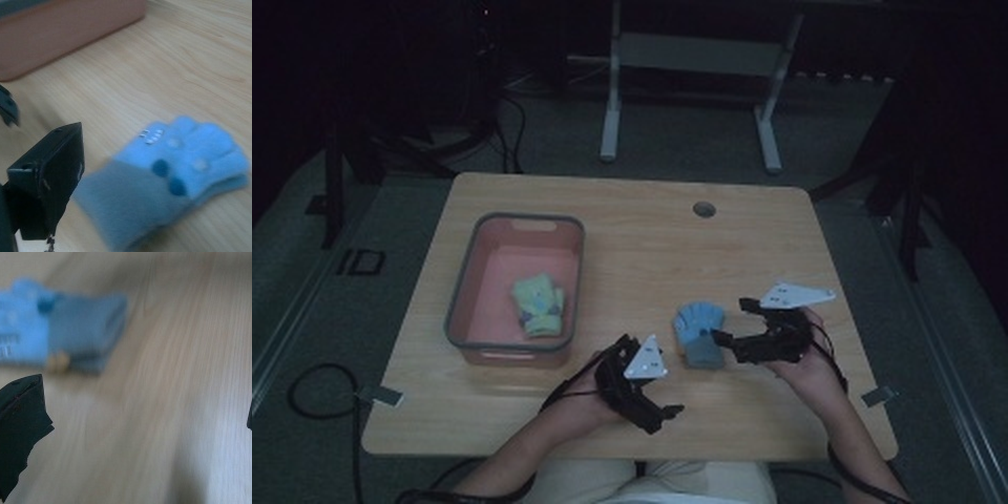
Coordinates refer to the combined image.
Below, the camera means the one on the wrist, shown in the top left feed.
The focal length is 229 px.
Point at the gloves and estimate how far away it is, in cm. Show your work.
Pixel: (178, 169)
Edge pixels: (89, 215), (230, 136)
Span in pixels = sqrt((230 - 89)**2 + (215 - 136)**2) = 162 px
Real span ~ 13.1 cm
Distance from the camera = focal length * real span / span in pixels = 229 * 13.1 / 162 = 18.5 cm
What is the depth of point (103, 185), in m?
0.17
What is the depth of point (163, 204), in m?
0.17
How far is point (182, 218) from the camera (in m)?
0.17
